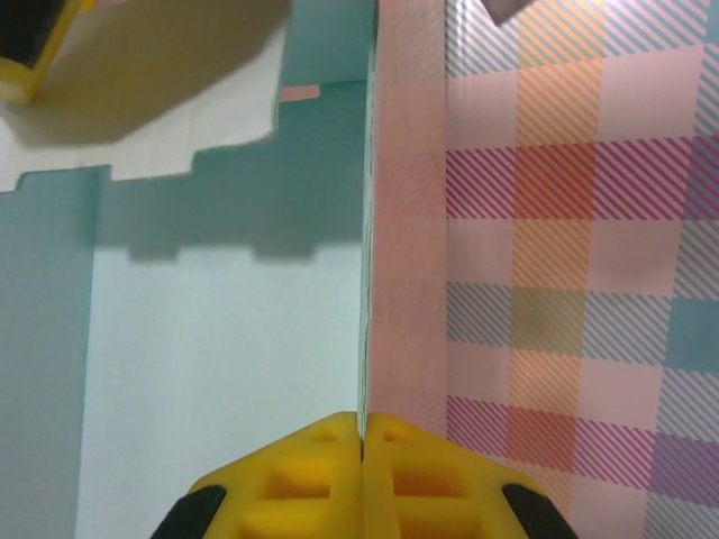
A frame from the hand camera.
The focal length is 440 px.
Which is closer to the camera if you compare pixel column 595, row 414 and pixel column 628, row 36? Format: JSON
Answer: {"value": "pixel column 628, row 36"}
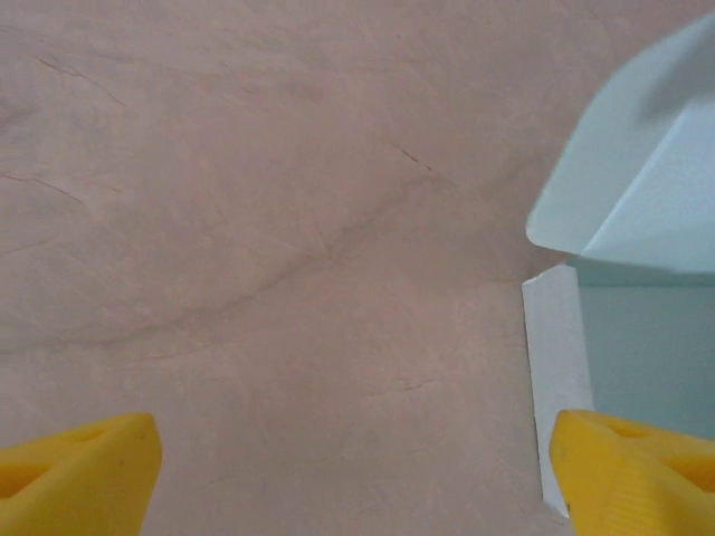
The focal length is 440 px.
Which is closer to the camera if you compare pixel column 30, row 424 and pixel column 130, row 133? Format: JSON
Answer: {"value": "pixel column 30, row 424"}
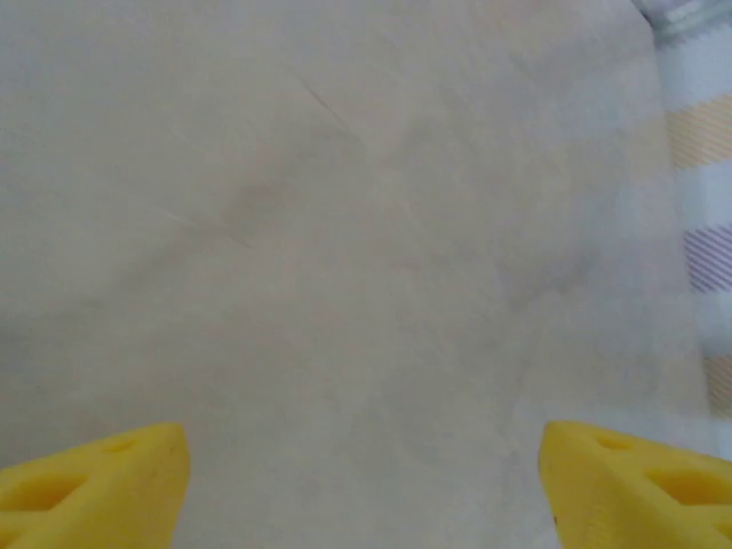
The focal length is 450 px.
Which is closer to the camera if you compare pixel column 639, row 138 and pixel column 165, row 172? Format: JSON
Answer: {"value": "pixel column 165, row 172"}
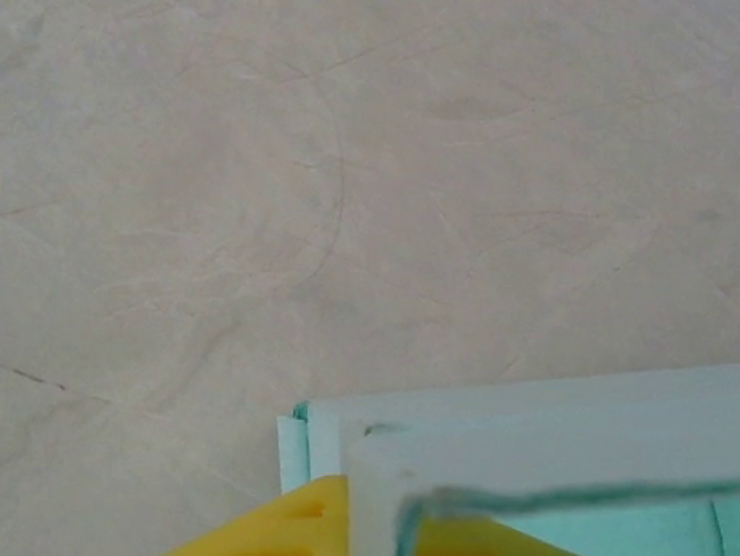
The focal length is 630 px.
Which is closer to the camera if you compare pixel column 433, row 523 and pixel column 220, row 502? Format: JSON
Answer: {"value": "pixel column 433, row 523"}
